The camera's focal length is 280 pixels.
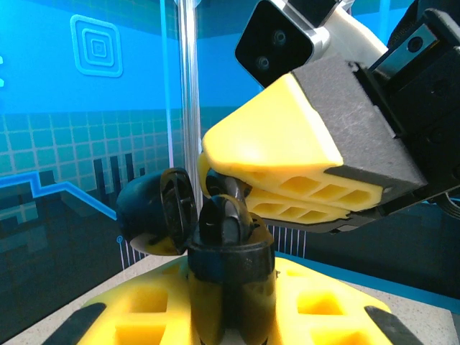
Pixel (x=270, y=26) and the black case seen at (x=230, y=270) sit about 0.137 m from each other.
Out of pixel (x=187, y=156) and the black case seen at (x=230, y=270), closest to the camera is the black case seen at (x=230, y=270).
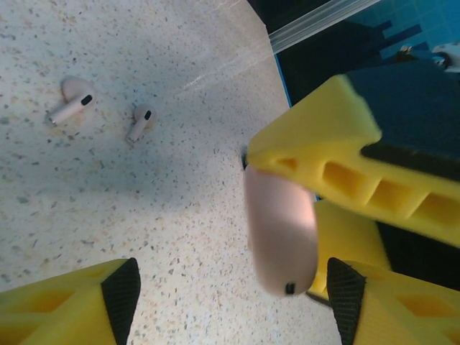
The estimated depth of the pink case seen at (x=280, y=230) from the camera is 0.079 m.
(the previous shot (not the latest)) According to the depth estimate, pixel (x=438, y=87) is 0.101 m from the camera.
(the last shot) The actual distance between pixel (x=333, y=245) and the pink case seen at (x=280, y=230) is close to 0.054 m.
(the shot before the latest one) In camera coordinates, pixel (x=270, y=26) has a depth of 0.149 m.
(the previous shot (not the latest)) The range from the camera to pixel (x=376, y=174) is 0.084 m.
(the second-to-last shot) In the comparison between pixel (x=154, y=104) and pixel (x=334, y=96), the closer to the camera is pixel (x=334, y=96).
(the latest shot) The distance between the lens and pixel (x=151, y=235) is 0.171 m.
